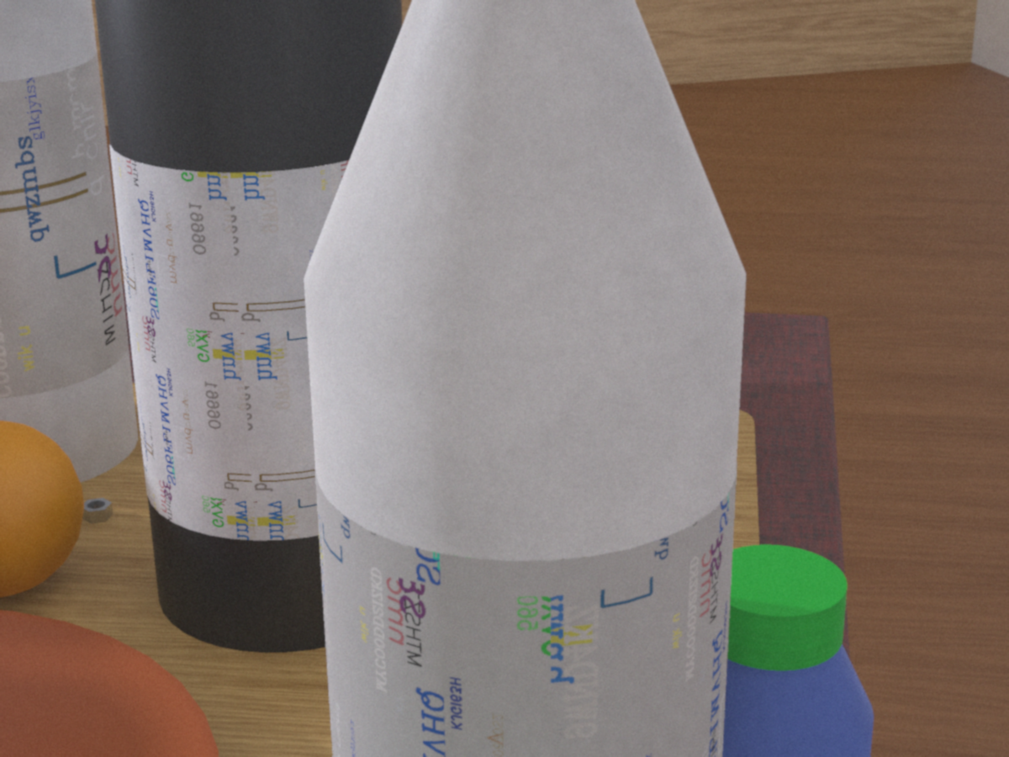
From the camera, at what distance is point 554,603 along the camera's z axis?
0.268 meters

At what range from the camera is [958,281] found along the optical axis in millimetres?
2920

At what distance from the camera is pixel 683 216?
262mm

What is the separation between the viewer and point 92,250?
0.605 metres

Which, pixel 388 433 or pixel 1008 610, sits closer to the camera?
pixel 388 433

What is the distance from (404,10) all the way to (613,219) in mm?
3927

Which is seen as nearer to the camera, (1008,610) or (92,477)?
(92,477)

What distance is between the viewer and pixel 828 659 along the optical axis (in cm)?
34.6

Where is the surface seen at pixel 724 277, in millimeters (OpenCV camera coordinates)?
(36, -17, 269)

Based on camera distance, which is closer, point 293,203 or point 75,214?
point 293,203

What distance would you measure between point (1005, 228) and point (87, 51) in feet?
9.312

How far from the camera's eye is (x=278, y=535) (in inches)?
19.68

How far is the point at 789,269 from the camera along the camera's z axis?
2.986m

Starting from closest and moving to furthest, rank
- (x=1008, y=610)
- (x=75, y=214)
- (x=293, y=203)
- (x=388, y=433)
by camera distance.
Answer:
(x=388, y=433)
(x=293, y=203)
(x=75, y=214)
(x=1008, y=610)

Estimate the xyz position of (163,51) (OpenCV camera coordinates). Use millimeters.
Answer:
(-92, -88, 446)

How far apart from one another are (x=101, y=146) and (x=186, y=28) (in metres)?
0.176

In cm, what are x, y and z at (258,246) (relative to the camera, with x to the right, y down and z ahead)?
(-6.9, -3.7, 46.4)

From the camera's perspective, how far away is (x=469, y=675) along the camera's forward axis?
275 mm

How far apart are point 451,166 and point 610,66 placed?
0.096 ft

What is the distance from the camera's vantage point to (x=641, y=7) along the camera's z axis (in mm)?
4230

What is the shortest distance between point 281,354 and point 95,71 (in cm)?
18.0

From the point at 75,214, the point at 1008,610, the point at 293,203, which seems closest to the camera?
the point at 293,203

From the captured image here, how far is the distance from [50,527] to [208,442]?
0.248ft
